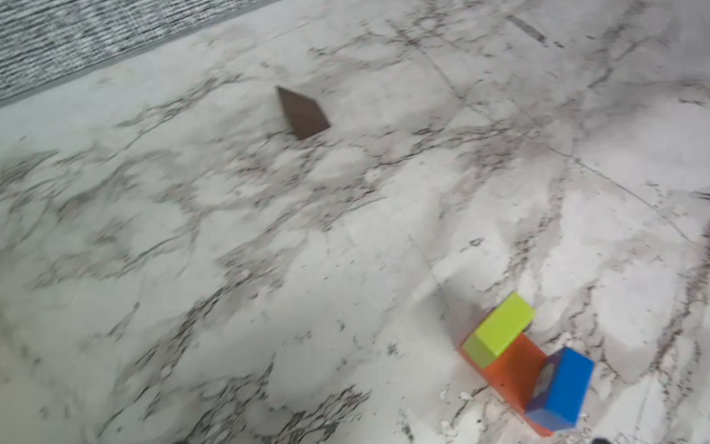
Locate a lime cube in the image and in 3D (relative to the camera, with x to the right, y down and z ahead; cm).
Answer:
(502, 329), at (7.1, 4.8, 17.9)

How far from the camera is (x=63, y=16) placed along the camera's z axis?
347 mm

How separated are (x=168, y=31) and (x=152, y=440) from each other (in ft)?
1.091

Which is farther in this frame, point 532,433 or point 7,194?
point 7,194

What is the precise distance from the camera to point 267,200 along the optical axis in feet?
0.902

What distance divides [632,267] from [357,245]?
175 mm

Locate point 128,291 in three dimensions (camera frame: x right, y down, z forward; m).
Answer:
(-0.137, 0.041, 0.251)

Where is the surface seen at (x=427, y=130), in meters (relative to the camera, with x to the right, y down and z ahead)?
(0.057, -0.063, 0.295)

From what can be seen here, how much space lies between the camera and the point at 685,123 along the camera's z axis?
0.284 meters

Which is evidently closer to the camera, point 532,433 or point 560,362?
point 560,362

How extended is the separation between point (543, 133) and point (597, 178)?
0.162 feet

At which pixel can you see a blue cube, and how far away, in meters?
(562,387), 0.165 meters

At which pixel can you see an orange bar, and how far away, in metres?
(511, 368), 0.198 metres

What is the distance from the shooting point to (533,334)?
0.723 feet

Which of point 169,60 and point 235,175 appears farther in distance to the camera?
point 169,60

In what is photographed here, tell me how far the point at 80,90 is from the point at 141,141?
0.079 m

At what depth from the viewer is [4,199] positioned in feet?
0.949

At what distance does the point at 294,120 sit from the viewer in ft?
0.925

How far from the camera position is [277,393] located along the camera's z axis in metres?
0.216

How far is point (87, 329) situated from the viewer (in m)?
0.242
